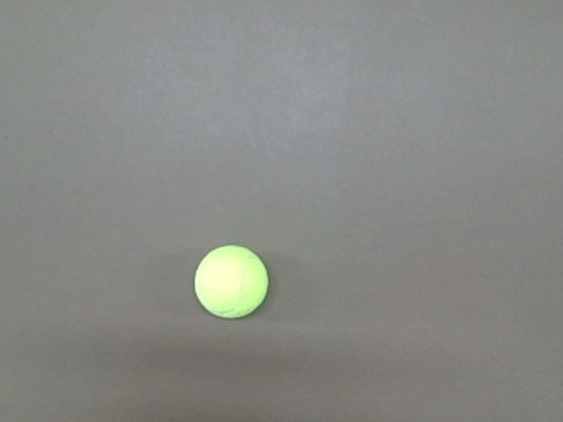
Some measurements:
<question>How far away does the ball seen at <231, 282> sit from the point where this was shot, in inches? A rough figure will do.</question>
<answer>About 22 inches</answer>
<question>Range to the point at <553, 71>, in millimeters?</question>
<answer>About 607 millimeters</answer>
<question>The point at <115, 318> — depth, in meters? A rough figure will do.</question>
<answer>About 0.61 meters</answer>
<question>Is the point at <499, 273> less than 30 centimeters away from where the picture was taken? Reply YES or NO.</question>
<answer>NO</answer>
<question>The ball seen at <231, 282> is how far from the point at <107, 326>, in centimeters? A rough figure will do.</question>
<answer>About 15 centimeters</answer>
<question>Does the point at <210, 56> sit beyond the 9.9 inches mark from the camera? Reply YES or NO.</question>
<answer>YES</answer>
